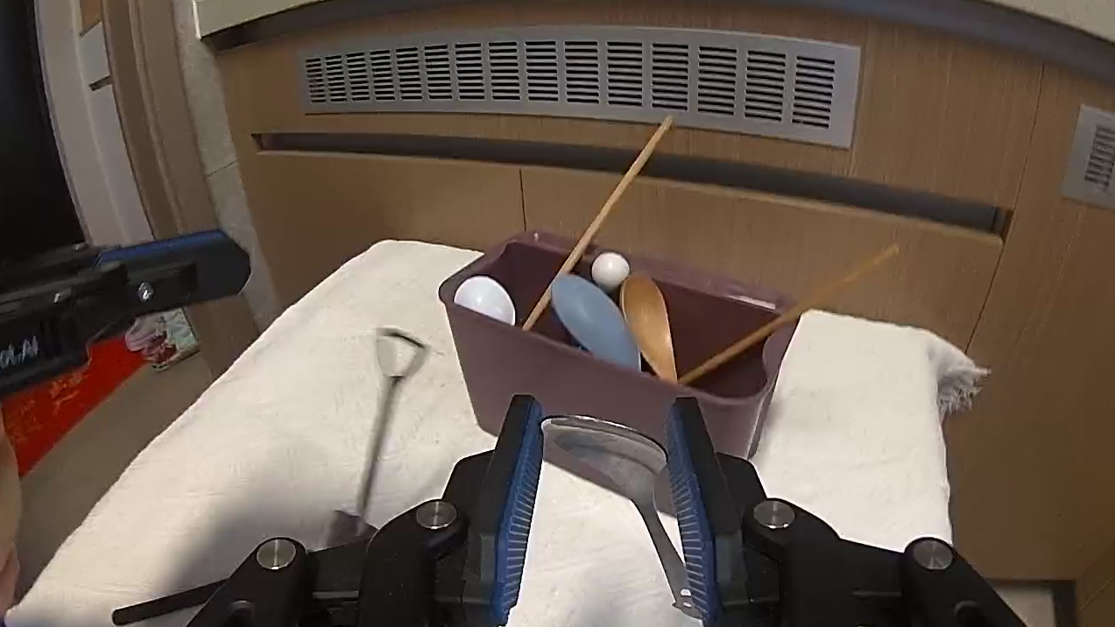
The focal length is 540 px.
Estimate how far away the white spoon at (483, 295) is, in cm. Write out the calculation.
Actual span: about 3.5 cm
Opposite edges: (460, 286), (514, 307)
Span in pixels = sqrt((514 - 460)^2 + (307 - 286)^2) = 58 px
Depth = focal length * actual span / span in pixels = 540 * 3.5 / 58 = 32.6 cm
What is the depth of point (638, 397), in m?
0.247
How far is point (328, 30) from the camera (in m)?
0.498
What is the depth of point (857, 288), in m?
0.432
